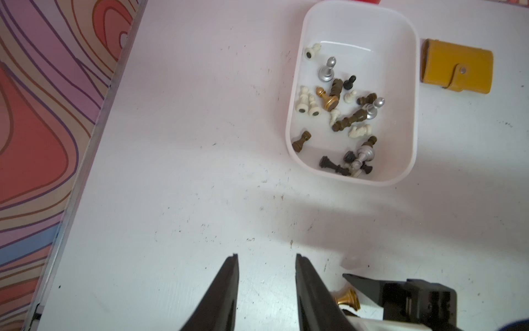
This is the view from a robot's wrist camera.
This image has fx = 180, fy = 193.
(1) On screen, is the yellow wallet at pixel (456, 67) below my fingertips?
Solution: no
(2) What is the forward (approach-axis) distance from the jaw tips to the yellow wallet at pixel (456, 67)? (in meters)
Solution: 0.271 m
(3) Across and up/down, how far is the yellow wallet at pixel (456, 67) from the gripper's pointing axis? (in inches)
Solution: right: 12.3 in, up: 3.2 in
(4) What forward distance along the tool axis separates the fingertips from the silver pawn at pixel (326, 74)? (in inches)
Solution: 10.7 in
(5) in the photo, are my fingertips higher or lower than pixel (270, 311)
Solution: higher
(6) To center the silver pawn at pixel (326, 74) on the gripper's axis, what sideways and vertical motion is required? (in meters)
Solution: right: 0.101 m, up: 0.072 m
